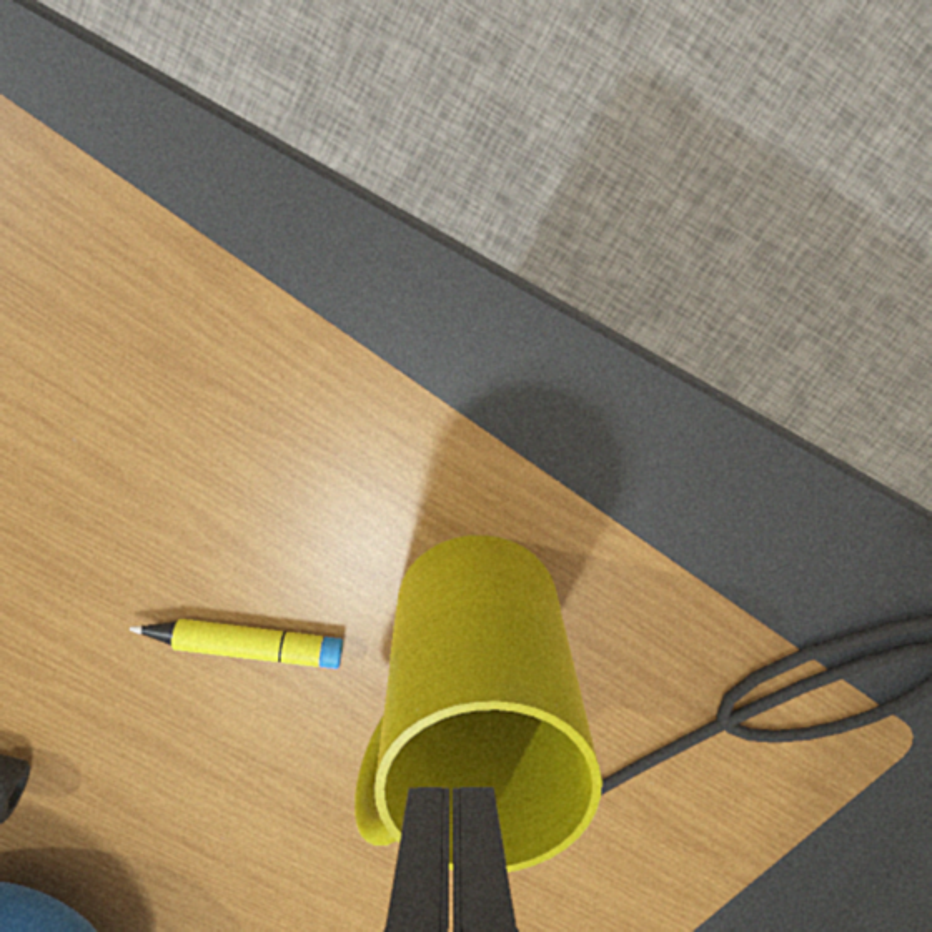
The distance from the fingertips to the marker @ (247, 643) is 9.4 inches.
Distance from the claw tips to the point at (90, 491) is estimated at 10.3 inches.
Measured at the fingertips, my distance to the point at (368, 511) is 8.5 inches.
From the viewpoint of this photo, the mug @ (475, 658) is 10.3 inches away.
